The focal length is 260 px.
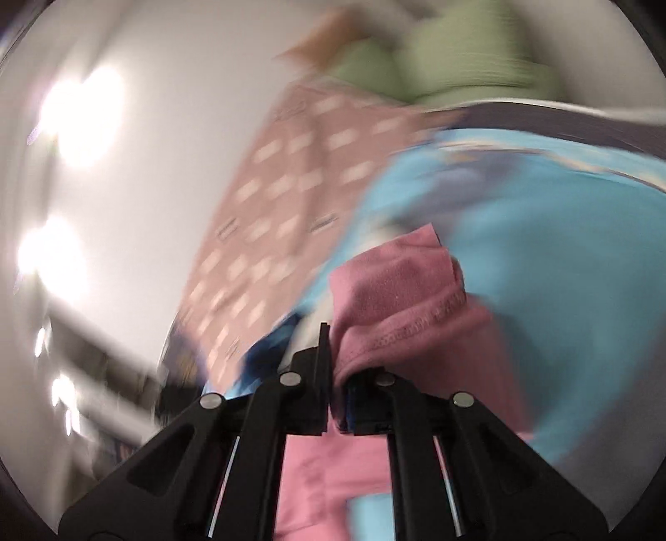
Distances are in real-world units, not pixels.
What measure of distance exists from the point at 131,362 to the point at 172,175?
12.148 ft

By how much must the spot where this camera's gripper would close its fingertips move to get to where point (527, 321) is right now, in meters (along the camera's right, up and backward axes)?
(0.151, -0.009, -0.026)

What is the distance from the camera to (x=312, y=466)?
0.228 m

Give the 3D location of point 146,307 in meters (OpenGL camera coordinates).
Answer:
(-1.254, -0.292, -1.370)

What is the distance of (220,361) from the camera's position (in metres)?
1.079

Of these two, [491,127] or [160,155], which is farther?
[160,155]

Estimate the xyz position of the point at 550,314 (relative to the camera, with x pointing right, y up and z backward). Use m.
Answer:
(0.167, -0.039, -0.141)

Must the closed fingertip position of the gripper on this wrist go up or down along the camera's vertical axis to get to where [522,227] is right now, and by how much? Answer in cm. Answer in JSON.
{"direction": "up", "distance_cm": 7.4}

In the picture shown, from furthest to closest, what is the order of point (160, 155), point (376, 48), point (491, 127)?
point (160, 155) → point (376, 48) → point (491, 127)

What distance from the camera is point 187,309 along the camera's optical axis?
1.285 metres

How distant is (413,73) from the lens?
0.797 m

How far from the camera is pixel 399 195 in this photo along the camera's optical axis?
0.490m

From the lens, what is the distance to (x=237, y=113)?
1.037m

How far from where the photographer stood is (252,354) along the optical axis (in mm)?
431

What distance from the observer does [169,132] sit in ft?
3.342

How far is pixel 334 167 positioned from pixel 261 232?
41.9 centimetres

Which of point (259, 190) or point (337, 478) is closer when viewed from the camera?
point (337, 478)

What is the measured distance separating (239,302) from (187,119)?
982mm

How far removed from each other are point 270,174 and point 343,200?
42.5 centimetres

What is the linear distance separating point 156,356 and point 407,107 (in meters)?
2.180

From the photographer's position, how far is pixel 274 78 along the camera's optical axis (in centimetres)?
98.9

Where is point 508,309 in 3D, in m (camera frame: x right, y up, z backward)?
(0.146, -0.038, -0.176)

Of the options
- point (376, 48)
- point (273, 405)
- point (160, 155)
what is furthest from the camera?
point (160, 155)

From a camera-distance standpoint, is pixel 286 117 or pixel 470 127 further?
pixel 286 117

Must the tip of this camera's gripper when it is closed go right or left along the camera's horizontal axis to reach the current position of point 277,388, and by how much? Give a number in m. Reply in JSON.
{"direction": "left", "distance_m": 0.019}

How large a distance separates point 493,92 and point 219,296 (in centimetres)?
136.4

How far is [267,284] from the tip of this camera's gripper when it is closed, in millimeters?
827
